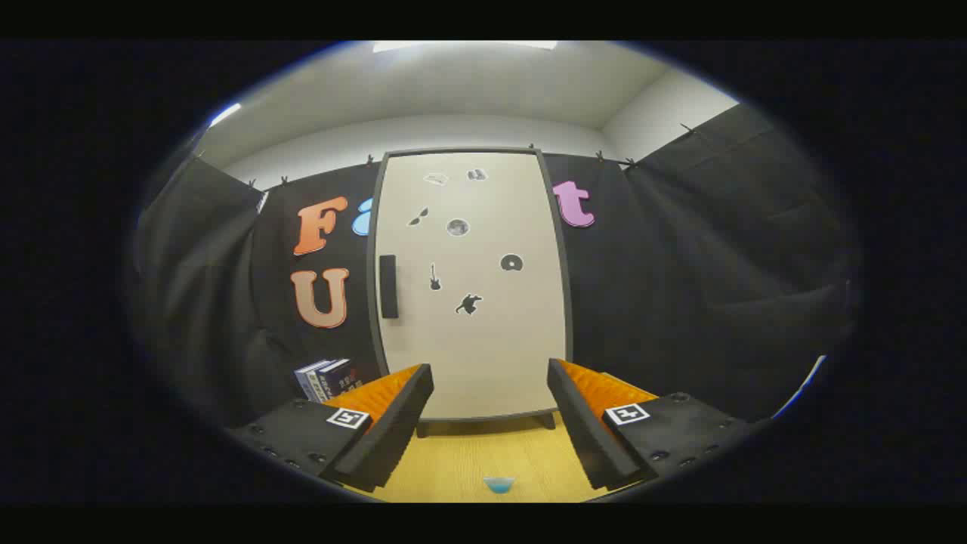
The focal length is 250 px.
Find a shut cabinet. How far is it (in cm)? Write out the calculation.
Position in the image: (472, 283)
Opposite edges: (367, 289), (568, 281)
Size in pixels = √((568 − 367)² + (289 − 281)²) = 201 px
Real size ≈ 39.1 cm
Depth = focal length × real size / size in pixels = 250 × 39.1 / 201 = 48.6 cm
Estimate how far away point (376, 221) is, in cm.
45.0
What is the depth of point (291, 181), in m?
0.933
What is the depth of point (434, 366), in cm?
43.8
